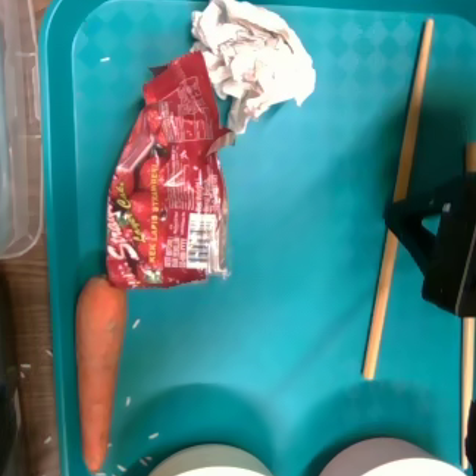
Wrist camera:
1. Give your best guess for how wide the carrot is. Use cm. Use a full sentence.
Width-wise, the carrot comes in at 2.3 centimetres.
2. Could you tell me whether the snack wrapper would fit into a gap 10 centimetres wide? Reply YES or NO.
YES.
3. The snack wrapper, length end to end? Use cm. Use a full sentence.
The real-world length of the snack wrapper comes to approximately 12.8 centimetres.
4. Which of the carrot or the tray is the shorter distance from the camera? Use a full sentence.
The nearer to the camera, of the carrot and the tray, is the carrot.
